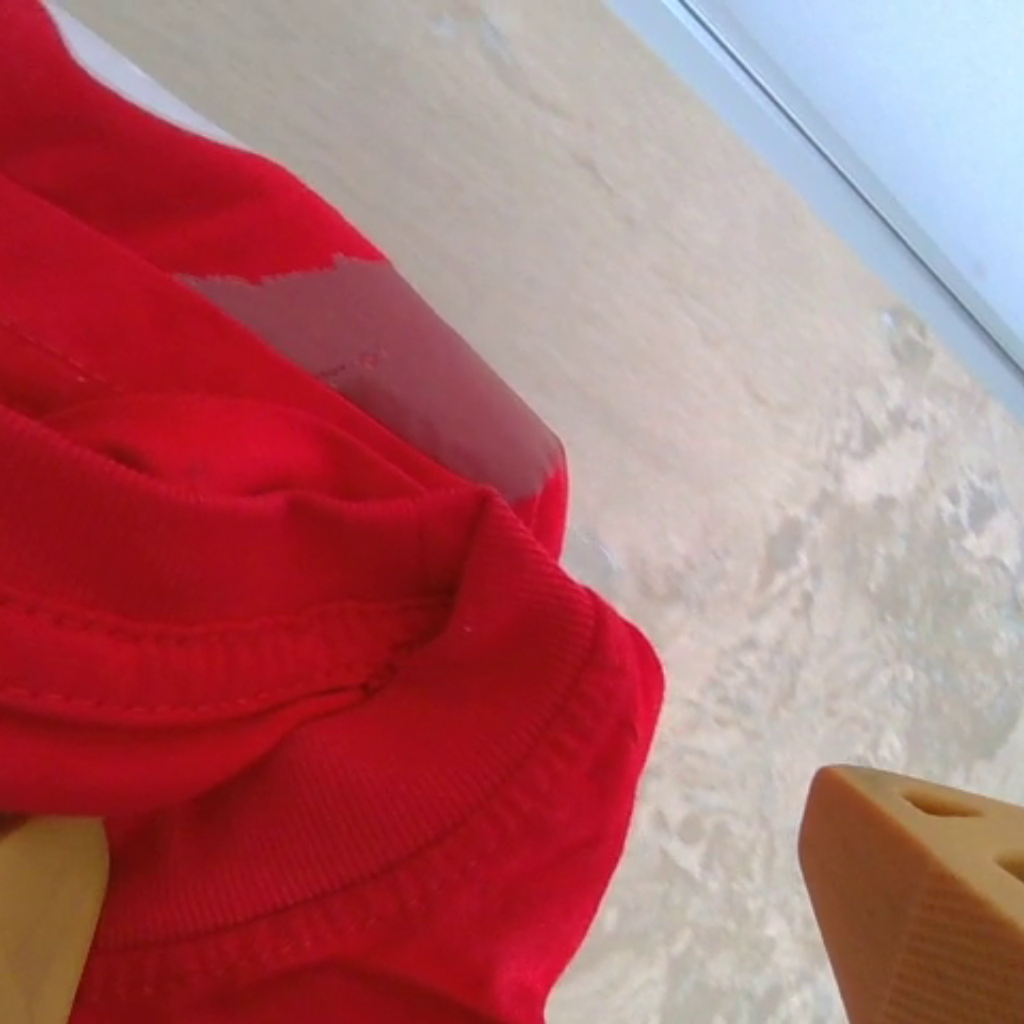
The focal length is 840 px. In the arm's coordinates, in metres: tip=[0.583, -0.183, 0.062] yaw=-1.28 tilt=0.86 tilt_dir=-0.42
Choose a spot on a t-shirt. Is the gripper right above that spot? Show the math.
T-shirt: at (84, 532)
Going straight down, the gripper lands at: (444, 810)
Offset right in the picture ≈ -0.039 m
Offset up in the picture ≈ 0.029 m
Picture right, in the arm's axes = (cos(yaw), sin(yaw)) = (cos(-1.28), sin(-1.28)) = (0.287, -0.958)
Picture up, in the arm's axes = (-sin(yaw), cos(yaw)) = (0.958, 0.287)
Move = offset right · picture right + offset up · picture up = -0.039 · (0.287, -0.958) + 0.029 · (0.958, 0.287) = (0.017, 0.046) m
Goal = tip + move = (0.583, -0.183) + (0.017, 0.046) = (0.600, -0.137) m
Distance to move = √(0.017² + 0.046²) = 0.049 m
Lined up (within 0.02 m)? 0.049 ≥ 0.02, so no
